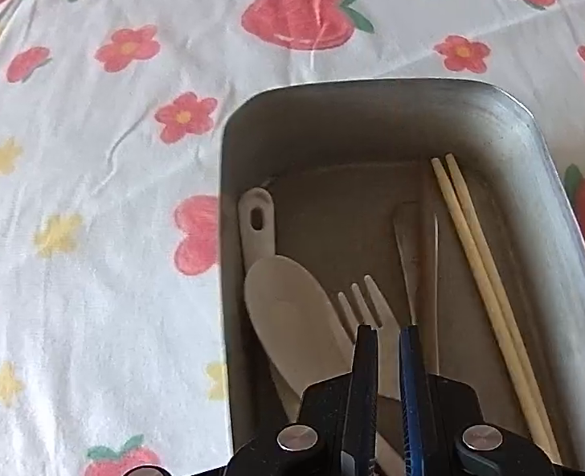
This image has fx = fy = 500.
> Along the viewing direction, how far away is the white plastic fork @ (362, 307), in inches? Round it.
about 7 in
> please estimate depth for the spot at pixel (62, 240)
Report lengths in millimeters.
about 223 mm
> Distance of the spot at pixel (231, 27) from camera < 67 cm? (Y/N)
Y
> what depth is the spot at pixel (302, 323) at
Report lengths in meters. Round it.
about 0.18 m
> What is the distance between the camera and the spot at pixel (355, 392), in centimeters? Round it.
about 9 cm
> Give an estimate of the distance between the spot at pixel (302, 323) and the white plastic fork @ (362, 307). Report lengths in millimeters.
about 28 mm
